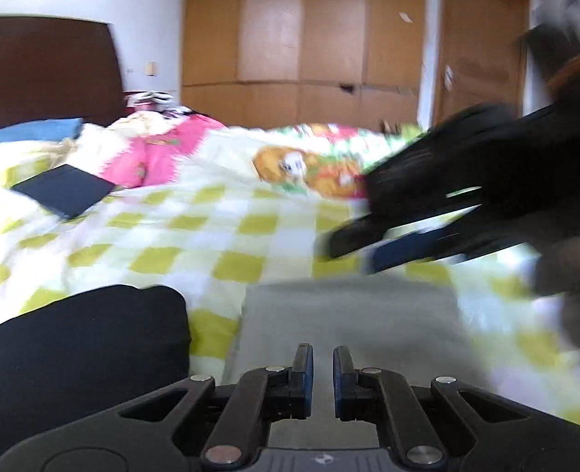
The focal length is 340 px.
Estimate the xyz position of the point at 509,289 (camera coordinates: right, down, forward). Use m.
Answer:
(0.257, 0.058, 0.340)

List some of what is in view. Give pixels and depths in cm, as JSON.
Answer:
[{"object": "checked bedspread", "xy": [211, 234], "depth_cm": 45.0}]

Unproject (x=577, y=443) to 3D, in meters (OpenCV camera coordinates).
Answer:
(0.060, 0.042, 0.042)

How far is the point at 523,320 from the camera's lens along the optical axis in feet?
0.950

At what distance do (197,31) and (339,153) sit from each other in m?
1.729

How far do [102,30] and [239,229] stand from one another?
1.272 meters

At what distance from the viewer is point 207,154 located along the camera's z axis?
0.920 metres

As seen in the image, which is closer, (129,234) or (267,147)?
(129,234)

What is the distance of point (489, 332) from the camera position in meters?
0.274

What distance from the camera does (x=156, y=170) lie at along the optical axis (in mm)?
730

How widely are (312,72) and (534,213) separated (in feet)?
7.224

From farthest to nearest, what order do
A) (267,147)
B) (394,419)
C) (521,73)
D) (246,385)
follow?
(521,73)
(267,147)
(246,385)
(394,419)

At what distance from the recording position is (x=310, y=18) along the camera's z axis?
1913 millimetres

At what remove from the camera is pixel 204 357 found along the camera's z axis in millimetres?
260

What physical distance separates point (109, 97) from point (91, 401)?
133.7cm

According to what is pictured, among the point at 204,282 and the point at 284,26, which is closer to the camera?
the point at 204,282

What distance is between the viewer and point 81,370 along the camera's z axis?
18.1 cm

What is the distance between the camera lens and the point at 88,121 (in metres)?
1.017
